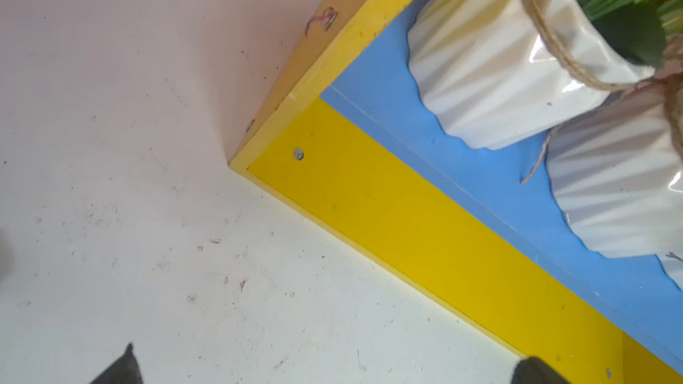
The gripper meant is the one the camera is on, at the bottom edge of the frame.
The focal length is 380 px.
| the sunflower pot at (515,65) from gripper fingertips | 5 in |
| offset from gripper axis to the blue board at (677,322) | right 10 in; down 5 in |
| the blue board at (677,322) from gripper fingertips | 12 in |
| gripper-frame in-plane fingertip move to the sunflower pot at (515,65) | right 3 in; up 2 in |
